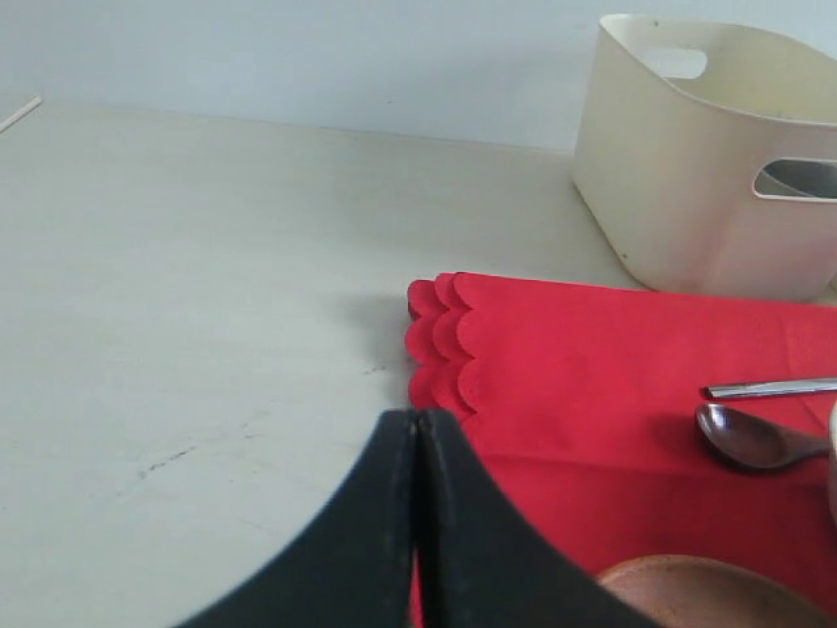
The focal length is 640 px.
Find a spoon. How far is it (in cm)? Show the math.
Position in the image: (756, 444)
Endpoints: (698, 425), (804, 458)
Size in pixels = sqrt((804 - 698)^2 + (458 - 425)^2) = 111 px
Actual size ≈ 5.9 cm
Distance = focal length * actual size / size in pixels = 640 * 5.9 / 111 = 34.0 cm
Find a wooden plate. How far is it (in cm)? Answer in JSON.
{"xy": [684, 592], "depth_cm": 27.7}
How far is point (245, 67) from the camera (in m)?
0.641
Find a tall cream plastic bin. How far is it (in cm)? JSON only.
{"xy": [672, 151], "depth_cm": 42.5}
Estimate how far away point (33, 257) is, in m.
0.445
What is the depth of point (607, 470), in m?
0.332
